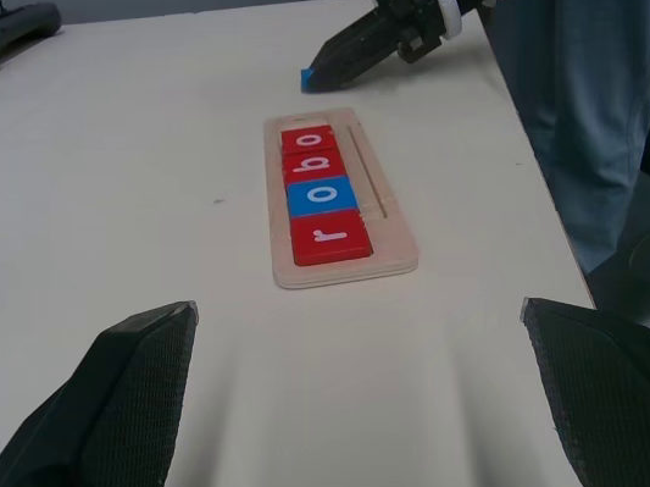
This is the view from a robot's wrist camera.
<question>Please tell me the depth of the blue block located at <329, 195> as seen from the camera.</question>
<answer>239 mm</answer>
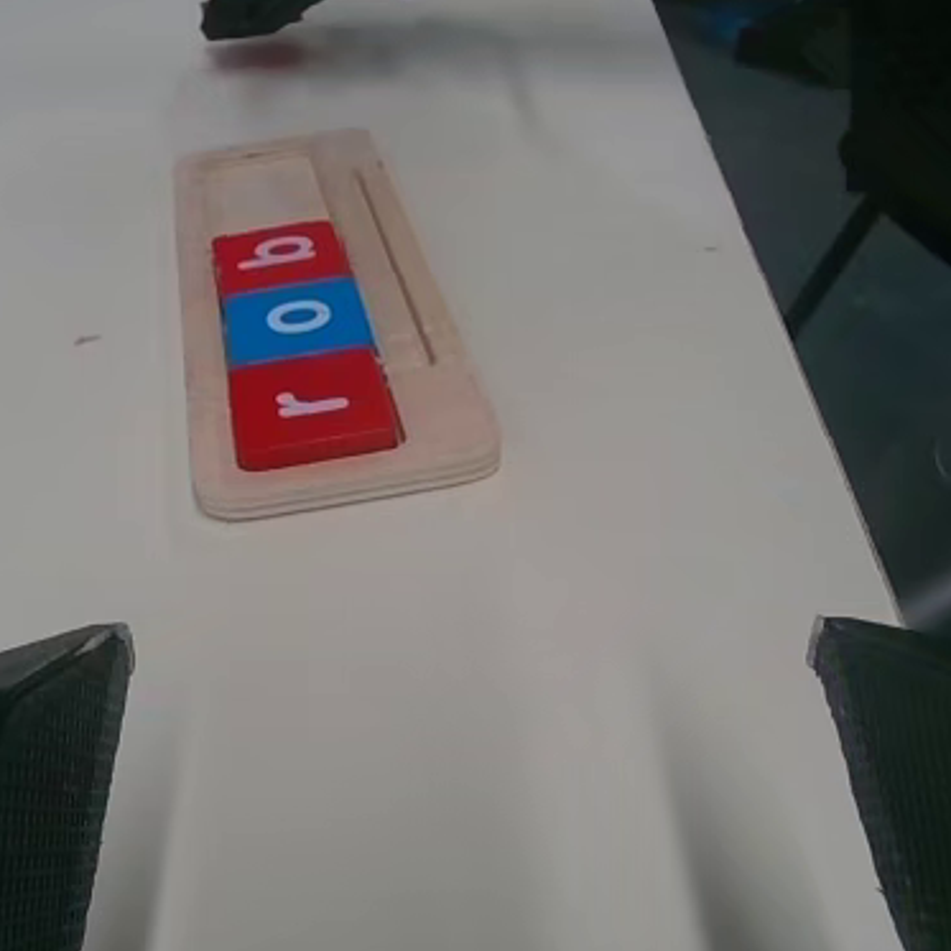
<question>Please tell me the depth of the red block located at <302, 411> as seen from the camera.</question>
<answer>211 mm</answer>
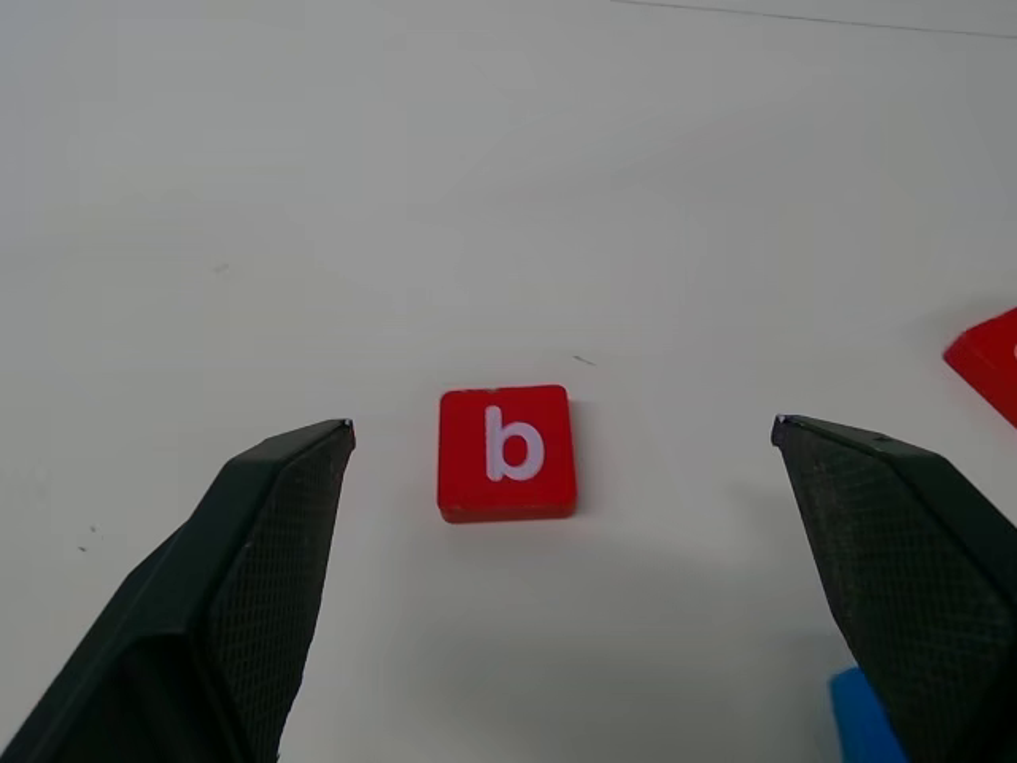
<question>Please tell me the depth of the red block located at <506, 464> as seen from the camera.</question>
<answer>144 mm</answer>
